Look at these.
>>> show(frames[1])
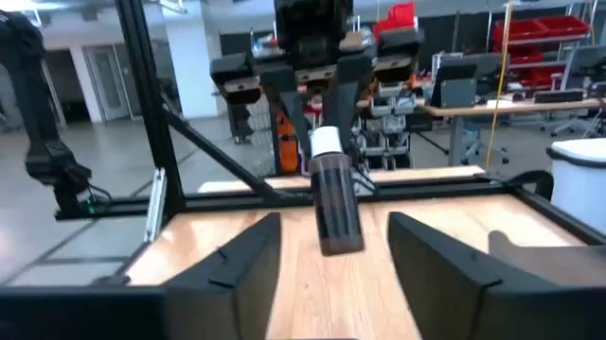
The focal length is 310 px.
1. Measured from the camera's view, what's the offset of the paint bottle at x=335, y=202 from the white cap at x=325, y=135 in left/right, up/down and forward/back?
6 mm right, 51 mm down, 19 mm back
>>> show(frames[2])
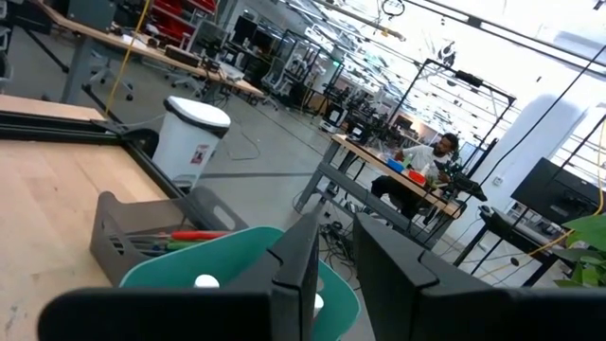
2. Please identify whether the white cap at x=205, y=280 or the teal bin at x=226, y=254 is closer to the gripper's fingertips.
The white cap
